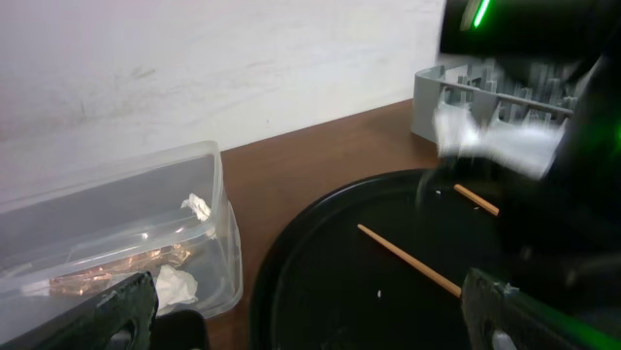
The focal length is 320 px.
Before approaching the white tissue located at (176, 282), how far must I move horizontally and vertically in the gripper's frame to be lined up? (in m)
0.124 meters to the left, 0.143 meters down
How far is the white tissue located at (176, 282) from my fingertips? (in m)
0.239 meters
